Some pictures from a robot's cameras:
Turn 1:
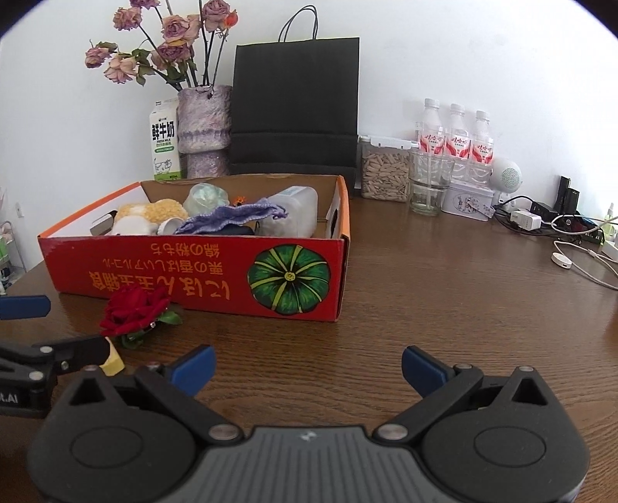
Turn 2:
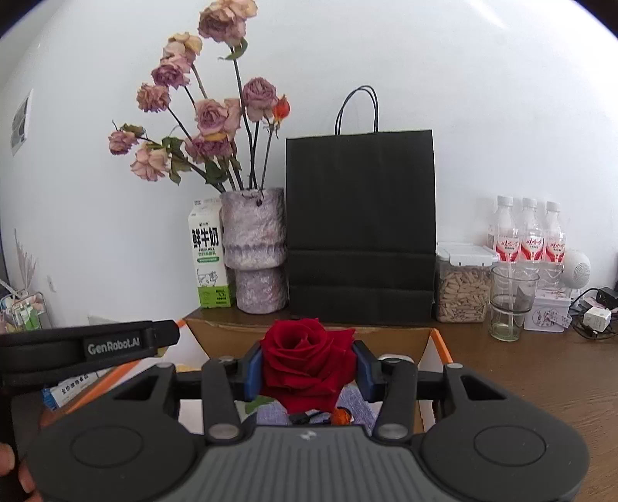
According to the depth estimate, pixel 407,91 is 45.4 cm from the camera.
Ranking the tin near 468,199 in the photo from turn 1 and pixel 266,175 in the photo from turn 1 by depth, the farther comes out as the tin near 468,199 in the photo from turn 1.
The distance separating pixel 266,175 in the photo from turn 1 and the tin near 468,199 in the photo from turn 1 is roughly 37.5 cm.
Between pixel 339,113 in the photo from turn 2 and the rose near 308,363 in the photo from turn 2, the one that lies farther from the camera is pixel 339,113 in the photo from turn 2.
